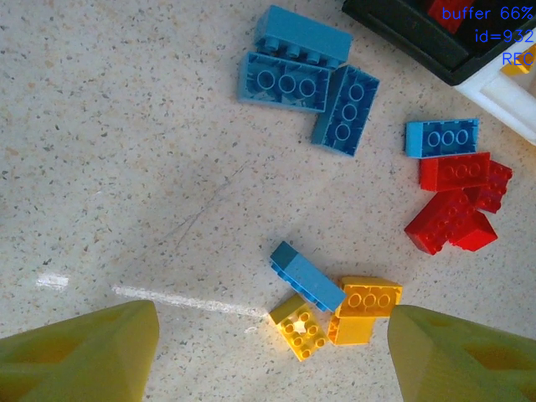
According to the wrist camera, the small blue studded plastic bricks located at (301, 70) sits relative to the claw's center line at 49 mm up.
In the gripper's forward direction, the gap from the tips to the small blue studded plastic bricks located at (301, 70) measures 191 mm.
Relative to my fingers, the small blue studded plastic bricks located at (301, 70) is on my right.
